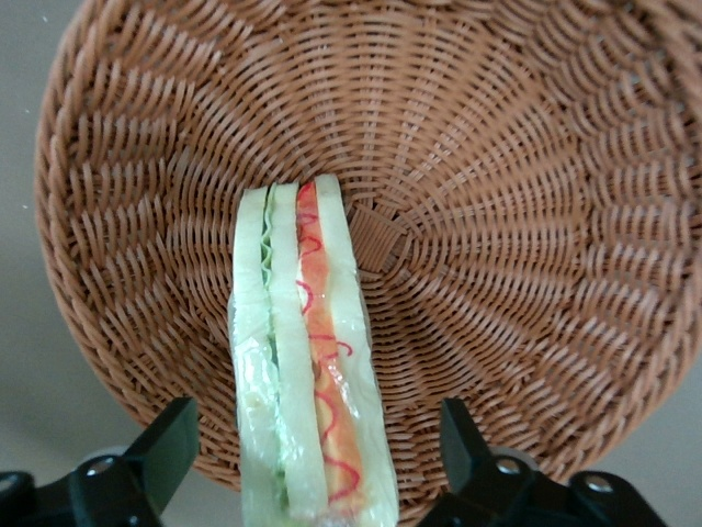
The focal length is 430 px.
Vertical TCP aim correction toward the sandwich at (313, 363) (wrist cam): up
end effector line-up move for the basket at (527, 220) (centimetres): right 9.8; up 6.8
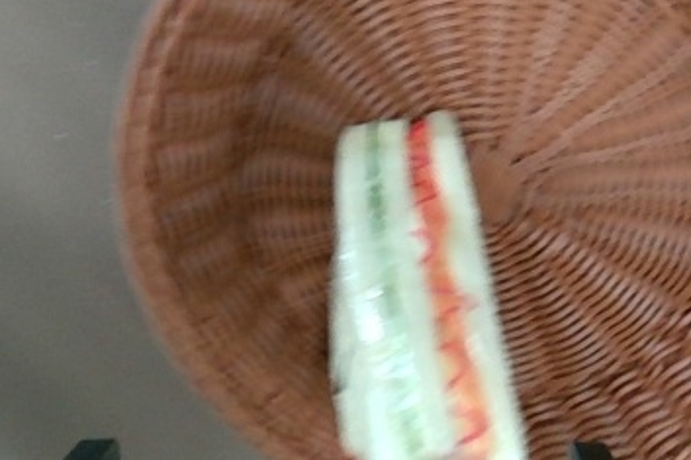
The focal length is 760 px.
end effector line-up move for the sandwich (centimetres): right 1.9; up 0.1
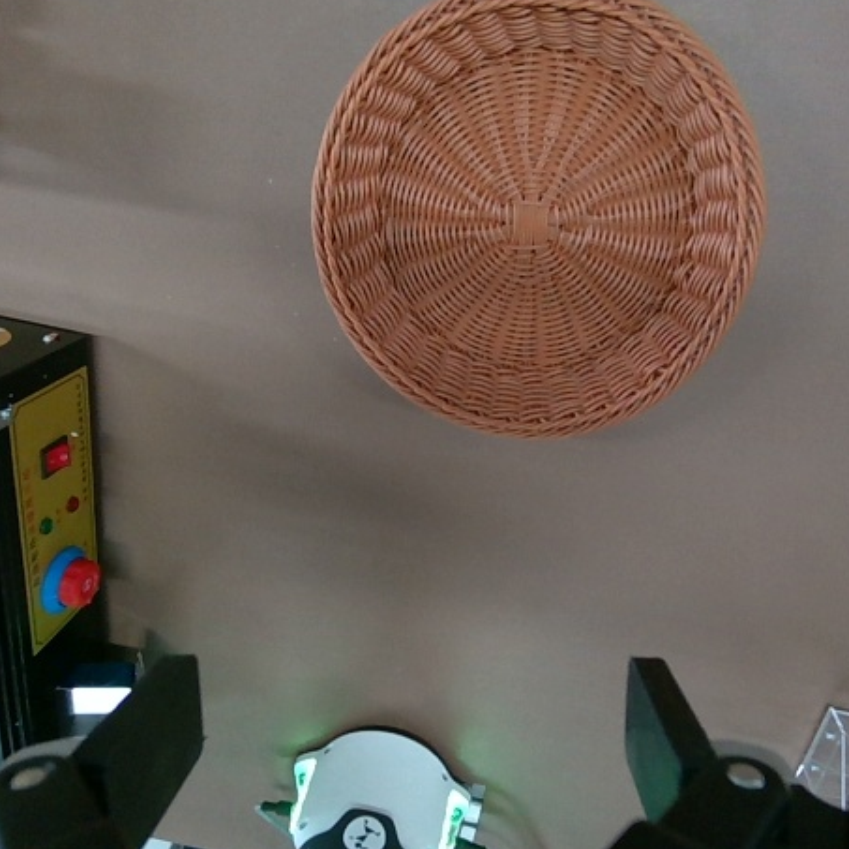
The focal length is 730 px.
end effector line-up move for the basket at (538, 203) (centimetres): right 6.0; up 15.4
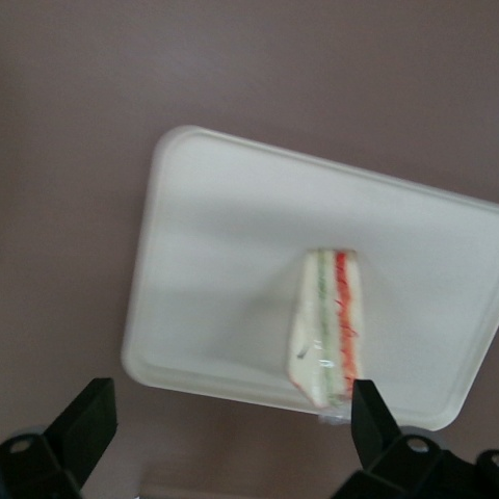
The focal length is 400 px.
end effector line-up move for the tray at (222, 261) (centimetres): left 2.9; up 0.8
